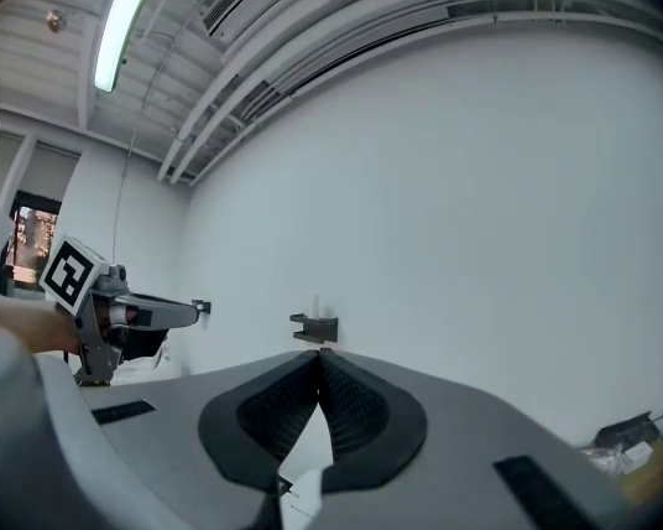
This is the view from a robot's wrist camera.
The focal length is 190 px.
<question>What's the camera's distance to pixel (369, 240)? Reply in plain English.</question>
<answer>67.9 centimetres or so.</answer>
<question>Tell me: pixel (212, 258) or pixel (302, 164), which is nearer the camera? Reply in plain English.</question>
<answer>That would be pixel (302, 164).</answer>
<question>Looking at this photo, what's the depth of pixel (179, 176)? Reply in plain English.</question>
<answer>I'd say 187.3 centimetres.</answer>
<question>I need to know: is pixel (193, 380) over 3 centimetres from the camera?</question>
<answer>yes</answer>
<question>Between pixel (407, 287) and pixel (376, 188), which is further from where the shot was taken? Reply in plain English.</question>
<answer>Pixel (376, 188) is the more distant one.</answer>
